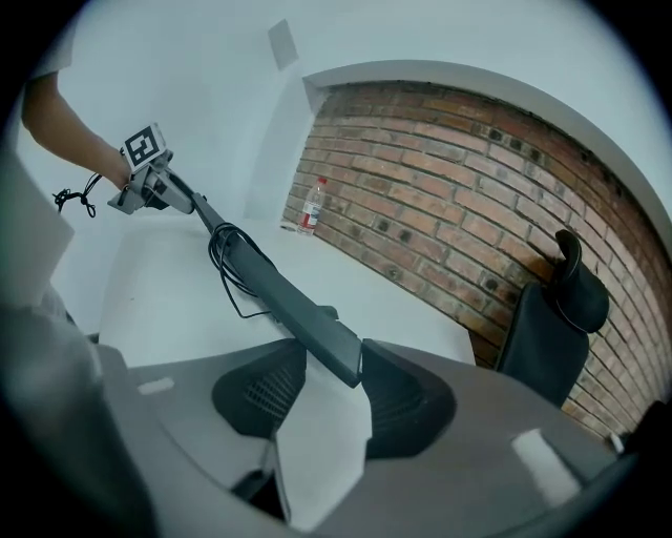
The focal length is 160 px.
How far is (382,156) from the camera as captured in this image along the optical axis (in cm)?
46.7

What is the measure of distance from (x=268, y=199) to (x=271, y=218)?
0.316 feet

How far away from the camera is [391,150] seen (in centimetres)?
45.0

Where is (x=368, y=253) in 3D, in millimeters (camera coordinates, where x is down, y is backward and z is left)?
(-32, -531, -107)

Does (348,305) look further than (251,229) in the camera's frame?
No

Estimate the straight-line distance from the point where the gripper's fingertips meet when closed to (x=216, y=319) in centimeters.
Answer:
15.5

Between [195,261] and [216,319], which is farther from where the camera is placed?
[195,261]

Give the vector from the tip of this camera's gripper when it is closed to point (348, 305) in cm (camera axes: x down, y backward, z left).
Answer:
(2.7, -19.0, -2.9)

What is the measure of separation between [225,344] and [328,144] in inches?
29.04

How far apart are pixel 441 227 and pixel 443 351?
1.054 feet

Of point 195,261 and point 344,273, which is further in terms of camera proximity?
point 344,273

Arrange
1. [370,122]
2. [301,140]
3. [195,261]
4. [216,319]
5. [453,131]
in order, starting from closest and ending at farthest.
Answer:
[216,319] < [195,261] < [453,131] < [370,122] < [301,140]

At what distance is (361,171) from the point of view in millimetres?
515

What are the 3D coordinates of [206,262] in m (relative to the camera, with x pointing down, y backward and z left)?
(-0.002, -0.254, 0.246)

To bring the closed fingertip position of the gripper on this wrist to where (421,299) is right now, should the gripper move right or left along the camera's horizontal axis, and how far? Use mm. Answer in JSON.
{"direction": "right", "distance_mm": 265}

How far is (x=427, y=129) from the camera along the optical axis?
0.373m

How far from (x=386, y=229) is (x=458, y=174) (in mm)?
270

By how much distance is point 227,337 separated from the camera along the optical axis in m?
0.153

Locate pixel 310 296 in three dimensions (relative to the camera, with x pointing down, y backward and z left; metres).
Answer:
(0.060, -0.279, 0.046)

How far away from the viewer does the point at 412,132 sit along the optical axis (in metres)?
0.401

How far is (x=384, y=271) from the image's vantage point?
0.504 m

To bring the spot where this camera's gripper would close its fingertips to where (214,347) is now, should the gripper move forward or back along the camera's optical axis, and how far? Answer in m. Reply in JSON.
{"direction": "forward", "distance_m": 0.029}

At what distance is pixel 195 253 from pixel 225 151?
0.510m

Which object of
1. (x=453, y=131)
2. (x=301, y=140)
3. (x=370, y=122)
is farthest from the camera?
(x=301, y=140)

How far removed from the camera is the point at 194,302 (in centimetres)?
17.1

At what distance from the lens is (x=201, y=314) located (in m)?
0.160

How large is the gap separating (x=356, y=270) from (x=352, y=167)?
37.8cm
